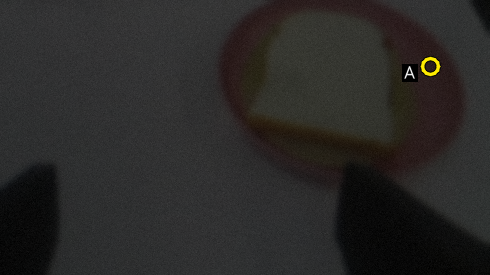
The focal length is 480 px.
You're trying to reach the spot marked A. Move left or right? right
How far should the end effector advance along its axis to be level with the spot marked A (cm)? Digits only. 31.2
